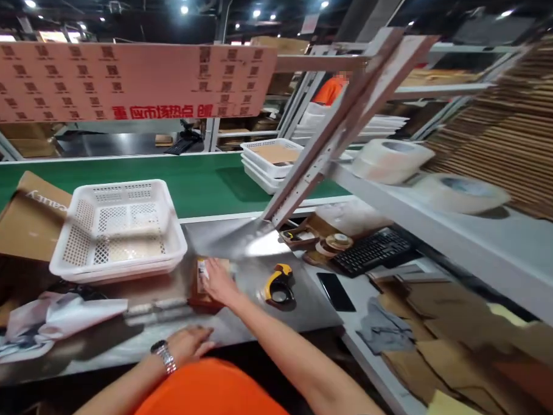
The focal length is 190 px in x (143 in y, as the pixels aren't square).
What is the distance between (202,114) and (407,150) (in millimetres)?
775

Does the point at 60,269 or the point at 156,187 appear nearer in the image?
the point at 60,269

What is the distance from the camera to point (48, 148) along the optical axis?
1.038m

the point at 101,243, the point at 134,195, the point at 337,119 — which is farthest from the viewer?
the point at 337,119

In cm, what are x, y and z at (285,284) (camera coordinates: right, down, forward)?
(2.9, 41.4, 88.9)

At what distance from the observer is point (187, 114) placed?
19.42 inches

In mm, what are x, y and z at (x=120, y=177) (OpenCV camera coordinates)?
(-978, -268, 994)

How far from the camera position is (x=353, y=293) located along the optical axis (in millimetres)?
1033

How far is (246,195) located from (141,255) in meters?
0.988

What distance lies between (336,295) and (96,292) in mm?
920

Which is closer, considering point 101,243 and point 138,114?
point 138,114

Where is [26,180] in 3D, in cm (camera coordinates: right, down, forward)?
(-70.1, -10.7, 32.2)

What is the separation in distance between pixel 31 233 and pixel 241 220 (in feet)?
3.169

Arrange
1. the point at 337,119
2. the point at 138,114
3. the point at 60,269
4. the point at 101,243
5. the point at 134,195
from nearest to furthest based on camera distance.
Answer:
1. the point at 60,269
2. the point at 138,114
3. the point at 101,243
4. the point at 134,195
5. the point at 337,119

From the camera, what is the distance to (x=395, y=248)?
213.5 centimetres

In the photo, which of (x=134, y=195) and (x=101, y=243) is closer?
(x=101, y=243)

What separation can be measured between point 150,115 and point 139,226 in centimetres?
50.6

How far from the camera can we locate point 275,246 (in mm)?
1070

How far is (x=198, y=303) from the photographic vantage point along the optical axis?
616 millimetres

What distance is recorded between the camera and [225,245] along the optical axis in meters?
1.017

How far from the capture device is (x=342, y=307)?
943 millimetres

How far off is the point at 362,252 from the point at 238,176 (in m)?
1.280

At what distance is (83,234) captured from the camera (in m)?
0.431
